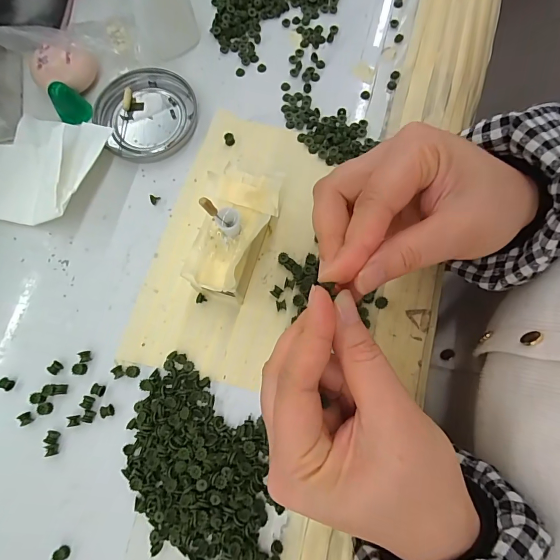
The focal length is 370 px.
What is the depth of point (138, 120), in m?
0.285
